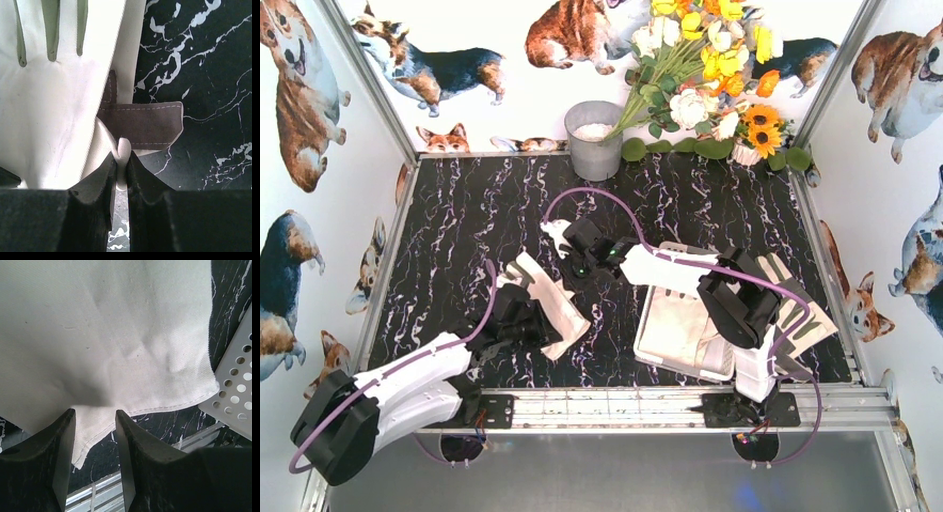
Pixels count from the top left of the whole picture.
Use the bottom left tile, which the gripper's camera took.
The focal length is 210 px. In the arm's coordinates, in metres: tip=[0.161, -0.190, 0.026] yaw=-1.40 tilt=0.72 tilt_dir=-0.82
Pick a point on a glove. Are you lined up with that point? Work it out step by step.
Glove: pixel (84, 339)
Where the gripper would land if it went straight down: (88, 408)
Error right in the image ≈ -0.002 m
Error up in the image ≈ 0.053 m
Image right, in the arm's axes = (cos(yaw), sin(yaw)) = (cos(-1.40), sin(-1.40)) = (0.170, -0.985)
Image up, in the arm's axes = (-sin(yaw), cos(yaw)) = (0.985, 0.170)
Move = error right × image right + error up × image up = -0.002 × (0.170, -0.985) + 0.053 × (0.985, 0.170) = (0.052, 0.011) m
New position = tip + move = (0.161, -0.190) + (0.052, 0.011) = (0.213, -0.179) m
Length of the move = √(0.052² + 0.011²) = 0.053 m
Lined up (within 0.02 m)? 0.053 ≥ 0.02, so no
